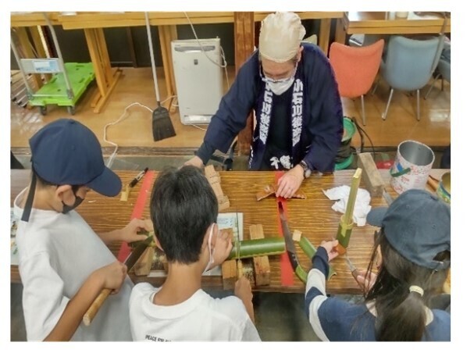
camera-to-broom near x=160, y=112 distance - 11.5 feet
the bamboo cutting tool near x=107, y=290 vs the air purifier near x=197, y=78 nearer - the bamboo cutting tool
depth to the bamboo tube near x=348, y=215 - 5.5 feet
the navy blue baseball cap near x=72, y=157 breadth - 0.6 feet
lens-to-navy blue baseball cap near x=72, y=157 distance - 4.9 feet
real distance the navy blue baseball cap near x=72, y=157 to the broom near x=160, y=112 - 6.7 feet
